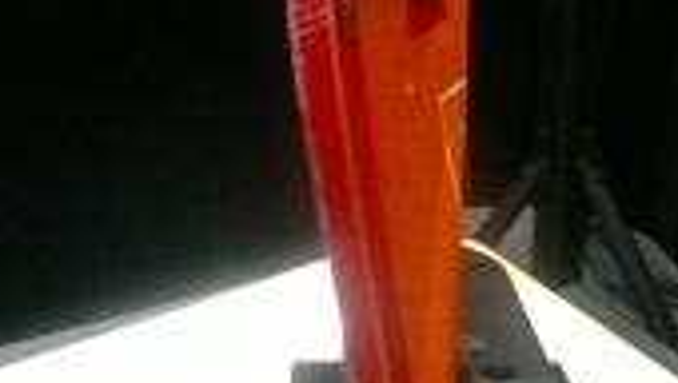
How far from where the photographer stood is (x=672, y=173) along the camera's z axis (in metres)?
1.624

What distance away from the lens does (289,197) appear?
1.492m

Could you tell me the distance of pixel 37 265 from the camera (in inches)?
51.80

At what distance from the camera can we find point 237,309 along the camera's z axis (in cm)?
72.1

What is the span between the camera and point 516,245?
6.219 ft

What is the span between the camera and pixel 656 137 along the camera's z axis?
163.3 cm

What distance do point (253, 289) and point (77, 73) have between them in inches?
25.18

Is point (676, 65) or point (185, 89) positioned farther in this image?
point (676, 65)

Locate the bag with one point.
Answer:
(392, 157)

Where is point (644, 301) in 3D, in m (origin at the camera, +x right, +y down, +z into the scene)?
(0.576, 0.209, 1.631)

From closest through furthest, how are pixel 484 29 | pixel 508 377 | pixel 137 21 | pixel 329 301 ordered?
pixel 508 377, pixel 329 301, pixel 137 21, pixel 484 29

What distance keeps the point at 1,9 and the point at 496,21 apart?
2.812ft

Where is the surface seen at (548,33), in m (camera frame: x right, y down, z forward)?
(0.388, -0.289, 1.646)

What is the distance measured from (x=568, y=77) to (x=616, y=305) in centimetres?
48.6

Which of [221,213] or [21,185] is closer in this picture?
[21,185]

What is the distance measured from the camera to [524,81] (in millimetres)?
1700

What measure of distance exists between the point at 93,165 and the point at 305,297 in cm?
68.2

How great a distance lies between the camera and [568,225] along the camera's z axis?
70.32 inches
